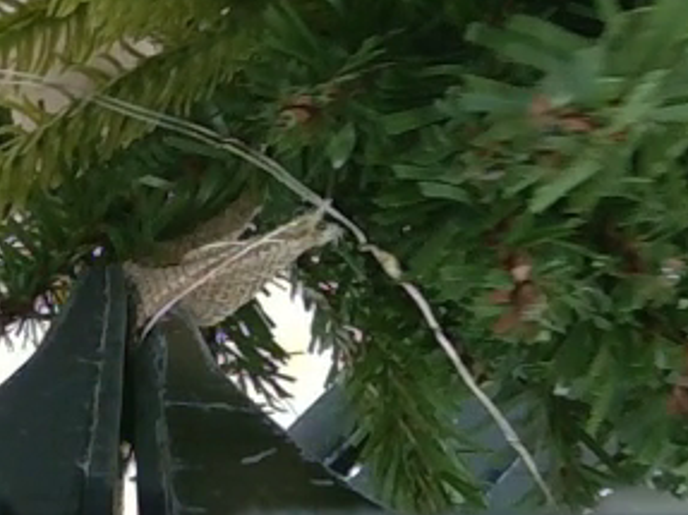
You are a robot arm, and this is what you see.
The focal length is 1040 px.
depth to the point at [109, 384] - 10.0cm
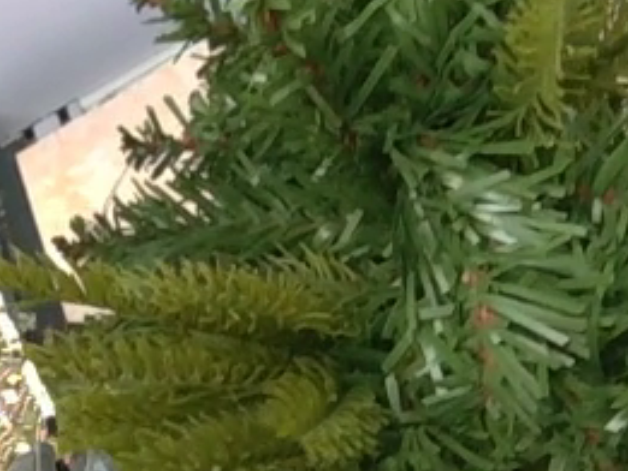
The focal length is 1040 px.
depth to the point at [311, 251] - 24.6cm
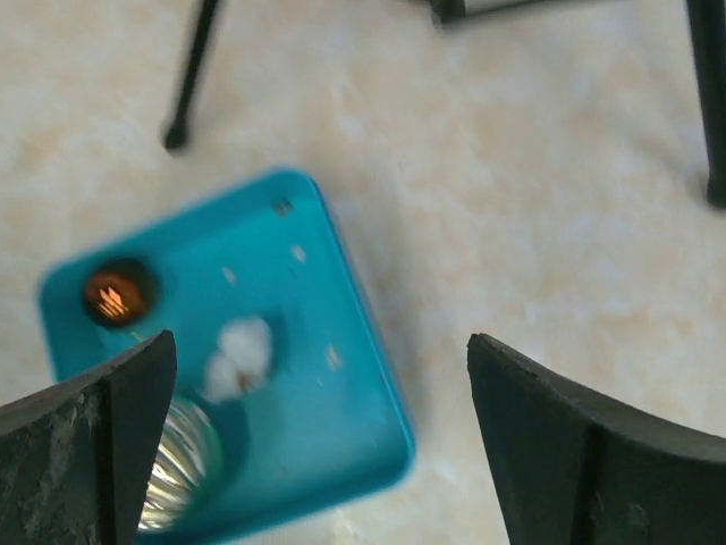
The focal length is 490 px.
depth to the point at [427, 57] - 34.4cm
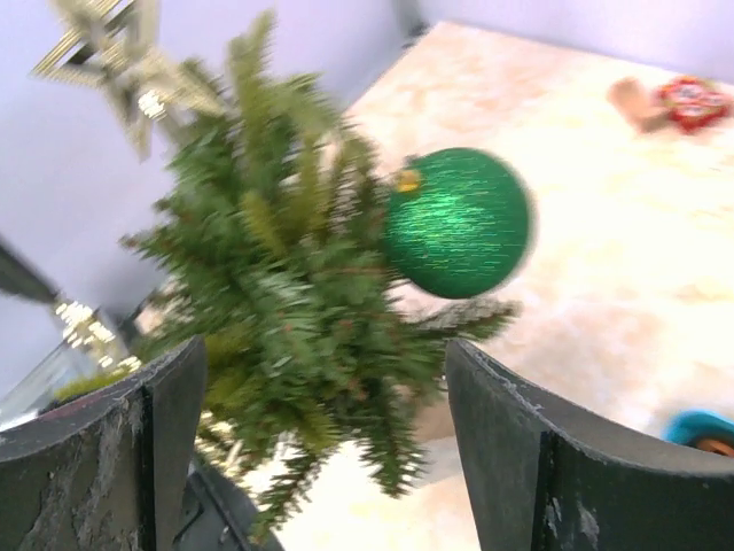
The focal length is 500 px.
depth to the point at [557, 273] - 53.6cm
